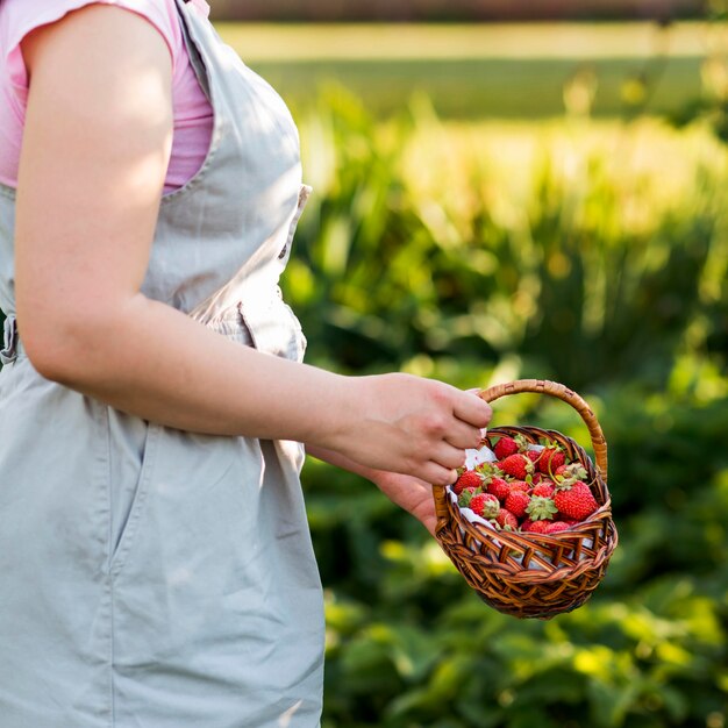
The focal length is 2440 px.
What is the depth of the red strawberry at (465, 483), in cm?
206.2
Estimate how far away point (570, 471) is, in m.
2.10
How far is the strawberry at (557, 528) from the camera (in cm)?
202.7
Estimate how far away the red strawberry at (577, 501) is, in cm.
205.3
